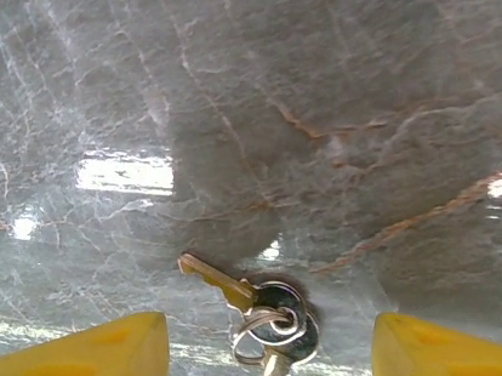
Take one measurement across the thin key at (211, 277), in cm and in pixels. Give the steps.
Actual size: about 1.9 cm
Opposite edges: (180, 258), (253, 302)
Size in the image = sqrt((253 - 180)^2 + (302 - 258)^2) = 85 px
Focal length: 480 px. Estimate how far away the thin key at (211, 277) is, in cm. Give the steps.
Depth = focal length * actual size / size in the image = 480 * 1.9 / 85 = 10.7 cm
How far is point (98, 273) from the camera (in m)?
0.111
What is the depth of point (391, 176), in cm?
9.0
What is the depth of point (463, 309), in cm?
9.8
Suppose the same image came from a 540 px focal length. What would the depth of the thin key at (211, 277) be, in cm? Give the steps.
Depth = focal length * actual size / size in the image = 540 * 1.9 / 85 = 12.1 cm
